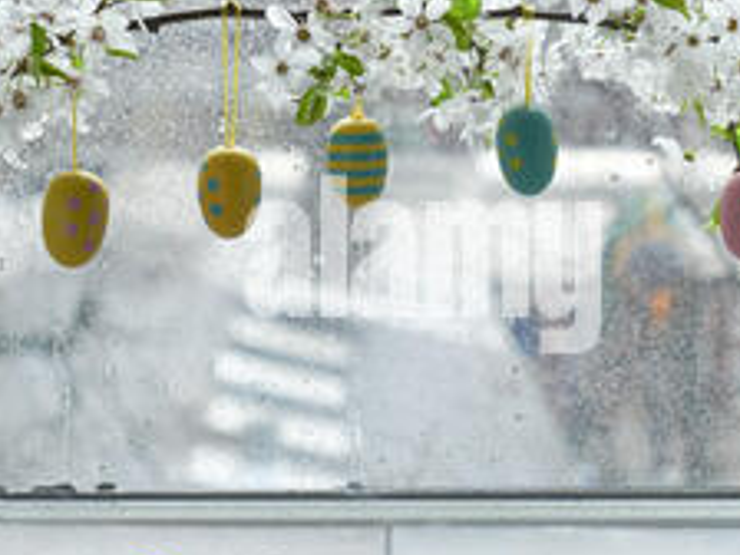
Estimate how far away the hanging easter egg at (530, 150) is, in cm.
94.2
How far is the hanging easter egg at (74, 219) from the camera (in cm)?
96.4
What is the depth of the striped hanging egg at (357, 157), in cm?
97.5
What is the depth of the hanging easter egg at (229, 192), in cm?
97.4
